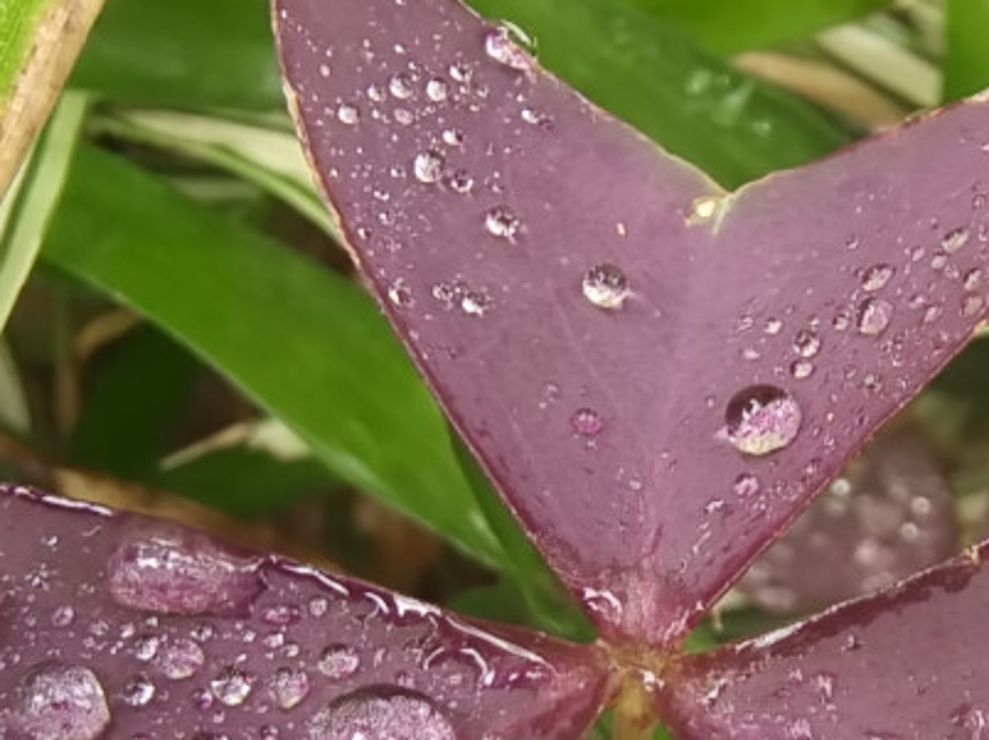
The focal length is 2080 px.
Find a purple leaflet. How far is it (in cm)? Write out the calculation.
Pixel: (650, 269)
Edge pixels: (303, 143), (945, 357)
Size in the image = sqrt((945 - 303)^2 + (357 - 143)^2) = 677 px
True size: about 3.1 cm
Distance = focal length * true size / size in the image = 2080 * 3.1 / 677 = 9.5 cm
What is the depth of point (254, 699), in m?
0.09
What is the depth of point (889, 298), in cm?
9.5
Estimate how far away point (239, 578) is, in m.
0.09
